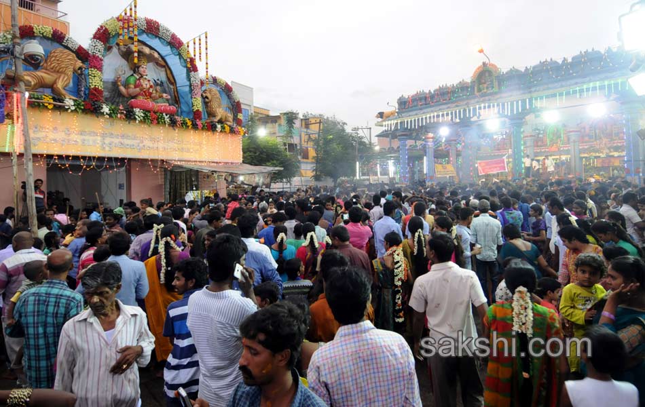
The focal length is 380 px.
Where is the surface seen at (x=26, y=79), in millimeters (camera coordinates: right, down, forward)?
(-9093, -3811, 11719)

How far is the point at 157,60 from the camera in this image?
53.1 ft

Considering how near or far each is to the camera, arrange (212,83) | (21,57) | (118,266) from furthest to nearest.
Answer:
(212,83) → (21,57) → (118,266)

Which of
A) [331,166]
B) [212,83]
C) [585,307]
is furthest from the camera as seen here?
[331,166]

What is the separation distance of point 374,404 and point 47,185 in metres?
18.7

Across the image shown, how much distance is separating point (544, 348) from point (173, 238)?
375cm

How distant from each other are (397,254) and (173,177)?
51.1 feet

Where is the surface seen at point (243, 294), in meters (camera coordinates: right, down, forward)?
(-0.59, 0.68, 2.84)

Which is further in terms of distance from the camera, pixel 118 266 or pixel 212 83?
pixel 212 83

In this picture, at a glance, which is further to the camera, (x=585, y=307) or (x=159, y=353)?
(x=159, y=353)

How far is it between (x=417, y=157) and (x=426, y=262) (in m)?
28.6

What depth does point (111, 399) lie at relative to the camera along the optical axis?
7.75ft

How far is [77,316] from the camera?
238 centimetres

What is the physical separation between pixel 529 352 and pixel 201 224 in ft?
19.3

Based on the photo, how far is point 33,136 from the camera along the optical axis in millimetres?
12234

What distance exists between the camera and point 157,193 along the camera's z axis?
16.9m

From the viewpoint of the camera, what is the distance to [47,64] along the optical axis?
12.4 metres

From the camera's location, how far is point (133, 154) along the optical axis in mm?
15195

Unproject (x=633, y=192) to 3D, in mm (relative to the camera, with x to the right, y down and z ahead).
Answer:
(5111, -173, 6270)

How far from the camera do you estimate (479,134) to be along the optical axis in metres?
28.2

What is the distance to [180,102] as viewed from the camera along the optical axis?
17344 millimetres

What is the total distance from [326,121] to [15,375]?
3773cm
